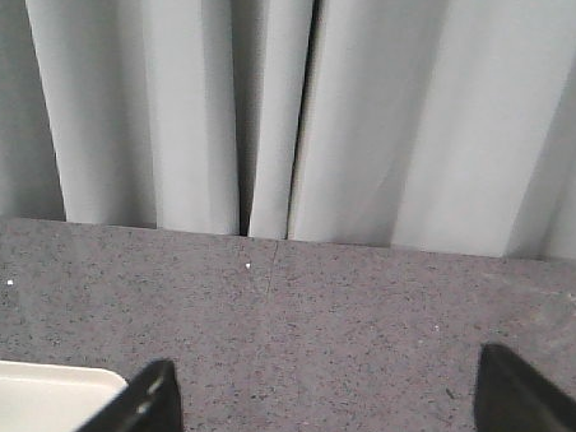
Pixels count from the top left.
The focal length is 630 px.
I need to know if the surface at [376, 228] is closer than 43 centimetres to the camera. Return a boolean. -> False
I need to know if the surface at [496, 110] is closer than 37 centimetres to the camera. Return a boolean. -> False
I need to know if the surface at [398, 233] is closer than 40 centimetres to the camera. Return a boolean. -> False
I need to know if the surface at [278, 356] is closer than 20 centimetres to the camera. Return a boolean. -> False
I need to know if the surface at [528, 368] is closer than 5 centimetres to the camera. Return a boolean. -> False
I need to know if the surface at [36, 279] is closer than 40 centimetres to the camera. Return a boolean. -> False
